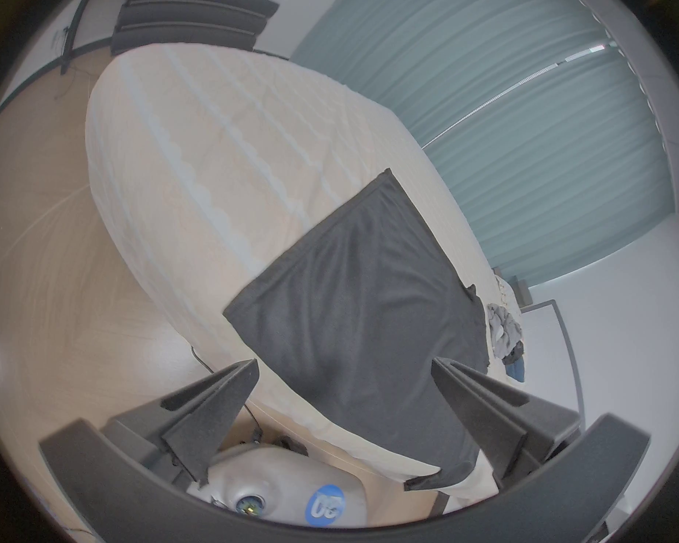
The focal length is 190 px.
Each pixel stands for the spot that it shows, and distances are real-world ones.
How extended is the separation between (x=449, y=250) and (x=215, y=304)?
600 millimetres

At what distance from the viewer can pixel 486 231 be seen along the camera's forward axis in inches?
56.91

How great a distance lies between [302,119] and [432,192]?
59.7cm

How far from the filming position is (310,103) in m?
0.311

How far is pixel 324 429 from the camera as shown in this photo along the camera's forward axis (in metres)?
0.202

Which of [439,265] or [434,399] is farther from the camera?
[439,265]

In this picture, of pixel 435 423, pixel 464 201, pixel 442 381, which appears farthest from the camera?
pixel 464 201

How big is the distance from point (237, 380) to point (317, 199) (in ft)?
0.659

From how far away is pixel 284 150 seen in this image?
212mm

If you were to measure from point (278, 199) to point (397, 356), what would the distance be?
0.228 m

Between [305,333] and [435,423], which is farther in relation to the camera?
[435,423]

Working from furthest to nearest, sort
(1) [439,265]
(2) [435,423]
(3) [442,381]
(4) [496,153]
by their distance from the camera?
(4) [496,153], (1) [439,265], (2) [435,423], (3) [442,381]

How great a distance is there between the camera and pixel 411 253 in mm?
331

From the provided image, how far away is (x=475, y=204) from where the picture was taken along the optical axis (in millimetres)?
1344

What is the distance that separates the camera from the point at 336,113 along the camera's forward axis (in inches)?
14.51

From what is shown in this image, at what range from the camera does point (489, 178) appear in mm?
1165

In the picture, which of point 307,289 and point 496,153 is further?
point 496,153

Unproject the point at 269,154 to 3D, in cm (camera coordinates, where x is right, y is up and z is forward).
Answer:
(-8.2, 13.6, 19.4)

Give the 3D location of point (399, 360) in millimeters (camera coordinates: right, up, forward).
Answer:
(75, -113, 220)

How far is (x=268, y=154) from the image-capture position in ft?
0.629

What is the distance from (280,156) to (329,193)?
79 millimetres

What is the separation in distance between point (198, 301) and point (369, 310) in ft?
0.557

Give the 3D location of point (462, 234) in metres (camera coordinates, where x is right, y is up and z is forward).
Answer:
(0.587, 0.177, 0.803)
